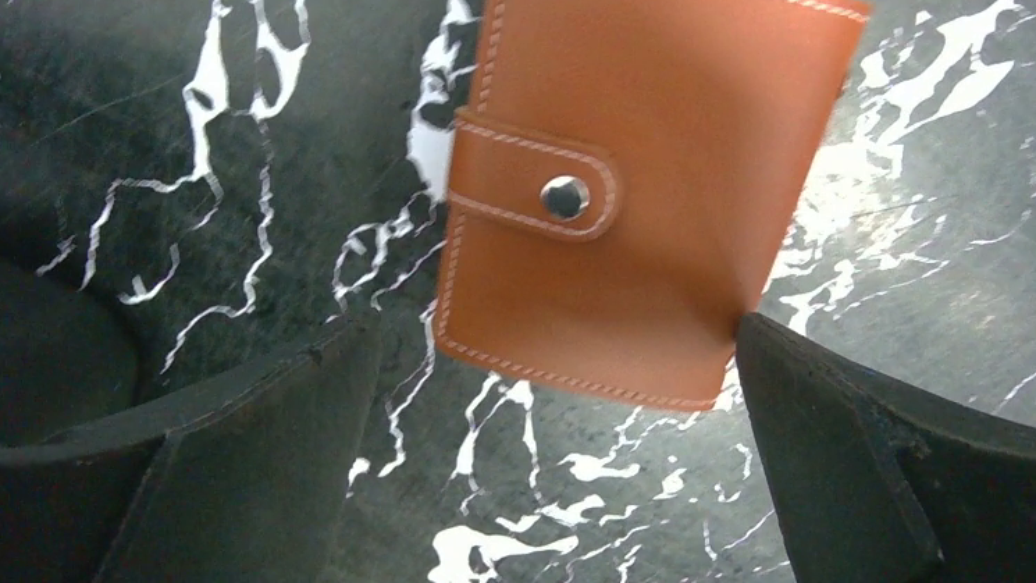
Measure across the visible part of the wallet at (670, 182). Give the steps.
Actual size ≈ 7.6 cm
Endpoints: (454, 127), (791, 214)
Size in pixels = sqrt((791 - 454)^2 + (214 - 127)^2) = 348 px
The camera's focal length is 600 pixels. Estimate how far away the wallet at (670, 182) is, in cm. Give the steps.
Depth = focal length * actual size / size in pixels = 600 * 7.6 / 348 = 13.1 cm
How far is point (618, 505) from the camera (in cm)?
19.4
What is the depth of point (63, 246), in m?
0.17
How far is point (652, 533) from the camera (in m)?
0.20
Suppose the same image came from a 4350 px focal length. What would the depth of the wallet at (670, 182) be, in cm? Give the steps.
Depth = focal length * actual size / size in pixels = 4350 * 7.6 / 348 = 95.0 cm
